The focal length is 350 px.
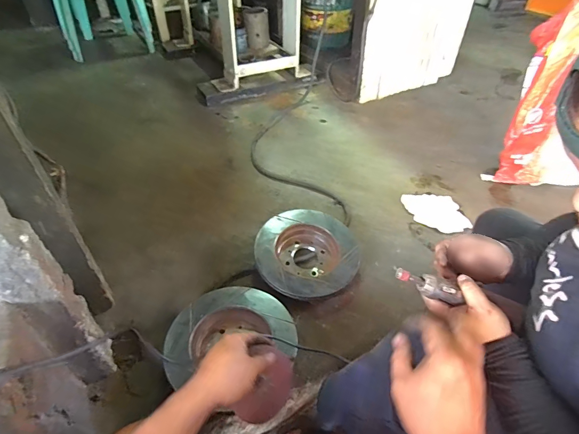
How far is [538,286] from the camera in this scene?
1.629ft

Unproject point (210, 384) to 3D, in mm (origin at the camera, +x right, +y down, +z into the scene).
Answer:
(-102, 217, 458)

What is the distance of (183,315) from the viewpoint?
2.420 feet

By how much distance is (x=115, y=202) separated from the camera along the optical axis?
3.621 ft

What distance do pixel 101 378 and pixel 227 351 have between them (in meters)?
0.338

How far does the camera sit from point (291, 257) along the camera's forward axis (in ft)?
2.932

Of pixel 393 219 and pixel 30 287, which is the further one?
pixel 393 219

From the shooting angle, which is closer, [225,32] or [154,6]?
[225,32]

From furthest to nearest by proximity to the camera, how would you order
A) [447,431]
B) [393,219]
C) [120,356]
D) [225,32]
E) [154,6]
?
[154,6] > [225,32] > [393,219] > [120,356] > [447,431]

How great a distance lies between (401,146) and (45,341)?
3.976 feet

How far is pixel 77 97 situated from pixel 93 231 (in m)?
0.906

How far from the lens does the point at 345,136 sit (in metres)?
1.379

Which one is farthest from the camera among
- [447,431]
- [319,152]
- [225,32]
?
[225,32]

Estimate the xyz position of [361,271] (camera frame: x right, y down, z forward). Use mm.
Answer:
(178, 136, 877)

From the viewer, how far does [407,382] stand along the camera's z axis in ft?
1.213

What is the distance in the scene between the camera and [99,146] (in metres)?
1.428

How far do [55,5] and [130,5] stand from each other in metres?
0.406

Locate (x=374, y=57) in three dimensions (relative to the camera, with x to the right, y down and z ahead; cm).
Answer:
(34.2, -64.4, 143.2)

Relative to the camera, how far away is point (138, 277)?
0.877 metres

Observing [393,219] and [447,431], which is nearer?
[447,431]

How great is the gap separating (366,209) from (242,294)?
1.539 feet

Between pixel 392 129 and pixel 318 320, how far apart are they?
3.060ft

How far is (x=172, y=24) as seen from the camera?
6.736ft
